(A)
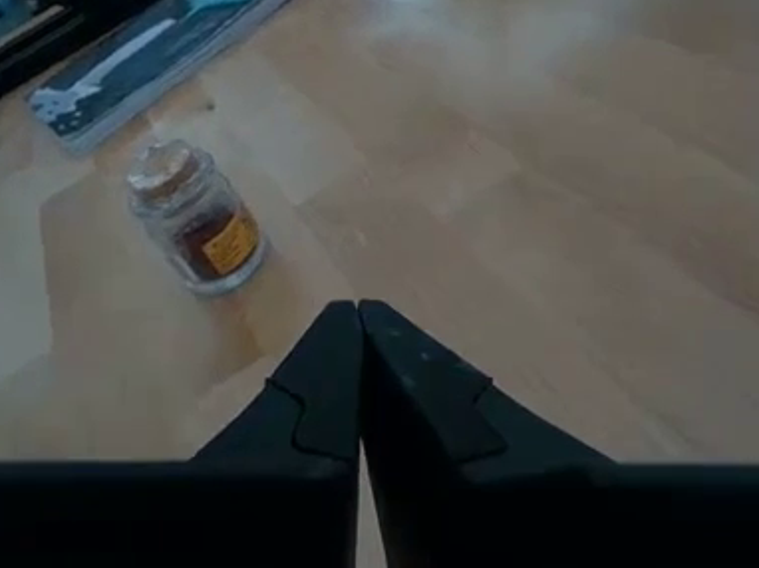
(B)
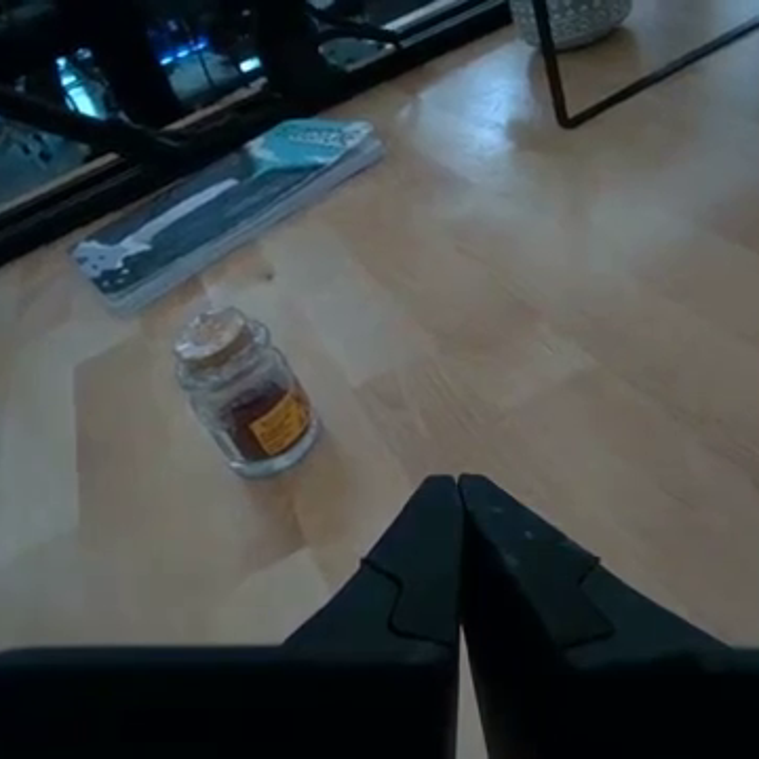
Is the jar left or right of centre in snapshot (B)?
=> left
